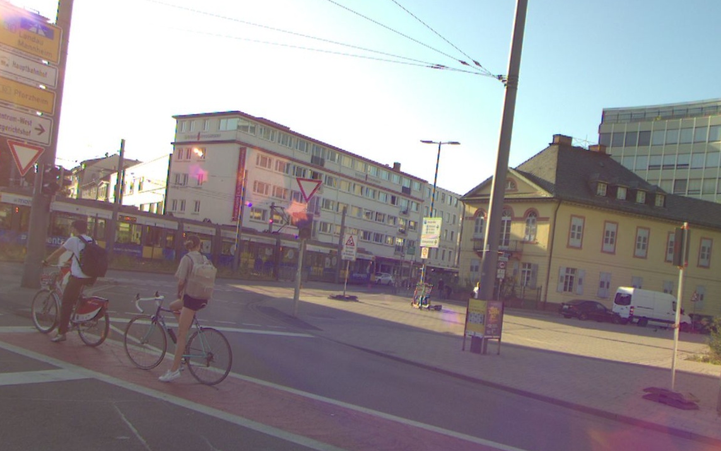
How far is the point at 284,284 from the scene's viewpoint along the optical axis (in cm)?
3826

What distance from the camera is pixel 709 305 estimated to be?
57.0 m

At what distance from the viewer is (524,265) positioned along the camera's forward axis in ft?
175

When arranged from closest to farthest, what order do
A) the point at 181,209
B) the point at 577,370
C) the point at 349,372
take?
the point at 349,372 < the point at 577,370 < the point at 181,209

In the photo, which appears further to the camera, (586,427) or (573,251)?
(573,251)

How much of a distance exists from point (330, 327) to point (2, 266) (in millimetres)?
13455

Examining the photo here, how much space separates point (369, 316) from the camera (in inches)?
915

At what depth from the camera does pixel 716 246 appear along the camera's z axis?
57329 millimetres

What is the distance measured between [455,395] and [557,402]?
1810 millimetres

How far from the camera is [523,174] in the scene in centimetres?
5478

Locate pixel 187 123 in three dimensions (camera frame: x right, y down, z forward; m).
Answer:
(-19.50, -10.98, 70.57)

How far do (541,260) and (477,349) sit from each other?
38.3 metres

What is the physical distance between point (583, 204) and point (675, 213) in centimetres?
1080

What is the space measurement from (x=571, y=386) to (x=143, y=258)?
3138cm

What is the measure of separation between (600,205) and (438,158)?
23.2 metres

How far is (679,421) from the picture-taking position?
923cm

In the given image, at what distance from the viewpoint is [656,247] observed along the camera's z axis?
180ft

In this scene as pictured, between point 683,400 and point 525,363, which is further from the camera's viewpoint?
point 525,363

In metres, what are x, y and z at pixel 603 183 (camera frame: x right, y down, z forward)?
(20.79, -3.41, 54.20)

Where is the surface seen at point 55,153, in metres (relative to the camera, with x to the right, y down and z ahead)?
(-8.17, -1.83, 16.65)

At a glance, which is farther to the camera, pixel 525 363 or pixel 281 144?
pixel 281 144

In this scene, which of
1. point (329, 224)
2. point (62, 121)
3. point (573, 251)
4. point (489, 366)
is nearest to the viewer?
point (489, 366)

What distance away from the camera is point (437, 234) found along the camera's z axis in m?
33.9
